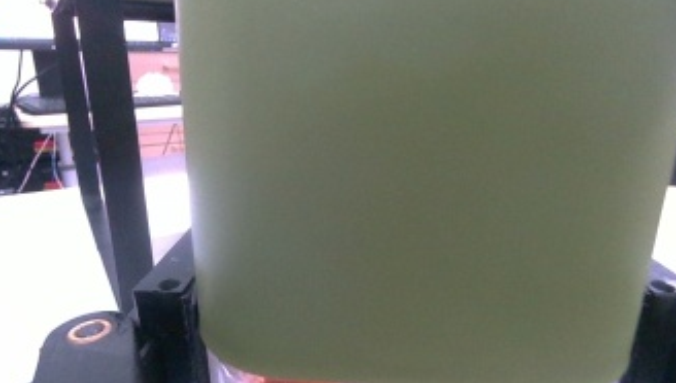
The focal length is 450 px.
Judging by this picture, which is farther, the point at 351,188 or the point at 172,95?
the point at 172,95

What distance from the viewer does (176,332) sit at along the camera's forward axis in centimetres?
7.0

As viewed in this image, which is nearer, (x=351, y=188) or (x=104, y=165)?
(x=351, y=188)

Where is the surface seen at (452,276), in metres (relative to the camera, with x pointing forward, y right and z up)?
(0.043, 0.011, -0.008)

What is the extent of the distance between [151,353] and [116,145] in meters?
0.125

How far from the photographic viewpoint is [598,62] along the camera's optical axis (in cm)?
3.7

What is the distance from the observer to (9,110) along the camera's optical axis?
2389 millimetres

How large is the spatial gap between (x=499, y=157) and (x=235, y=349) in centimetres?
3.4

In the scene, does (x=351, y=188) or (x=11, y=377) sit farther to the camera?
(x=11, y=377)

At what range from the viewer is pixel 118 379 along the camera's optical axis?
0.054 m

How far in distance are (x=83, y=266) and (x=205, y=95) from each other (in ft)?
0.812

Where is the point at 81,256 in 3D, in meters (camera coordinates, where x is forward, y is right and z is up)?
(0.262, -0.150, -0.038)

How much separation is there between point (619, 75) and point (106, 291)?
238 millimetres

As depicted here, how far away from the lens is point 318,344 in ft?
0.153

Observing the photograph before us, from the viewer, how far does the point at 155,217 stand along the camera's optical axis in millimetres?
324

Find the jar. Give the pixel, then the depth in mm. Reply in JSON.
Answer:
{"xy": [437, 176], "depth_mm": 41}

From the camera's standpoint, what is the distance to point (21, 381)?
15.9 cm

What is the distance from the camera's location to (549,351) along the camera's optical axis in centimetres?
4.4
